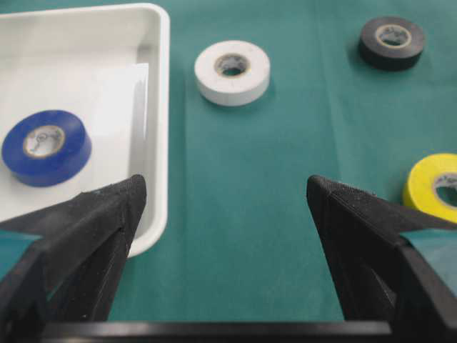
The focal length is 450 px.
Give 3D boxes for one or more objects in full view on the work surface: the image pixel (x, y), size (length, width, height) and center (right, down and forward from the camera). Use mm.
white tape roll: [228, 73]; [74, 74, 18]; [4, -99, 462] mm

